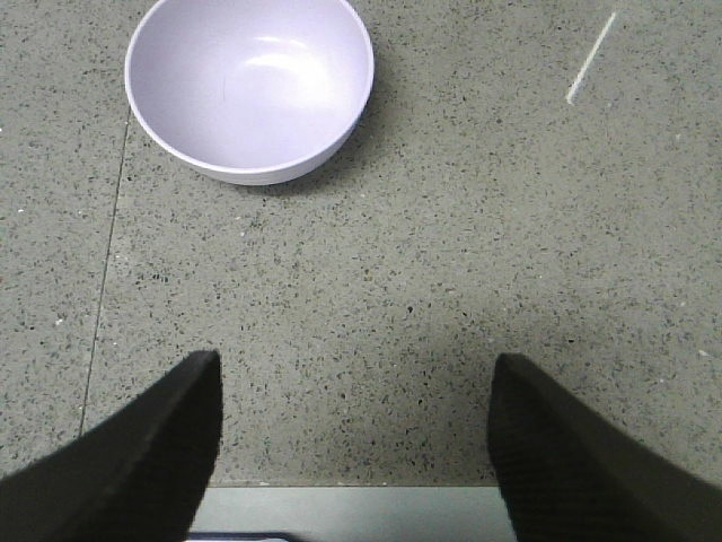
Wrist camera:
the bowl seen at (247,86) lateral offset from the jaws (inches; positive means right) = -2.6
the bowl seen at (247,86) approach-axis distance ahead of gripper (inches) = 10.4
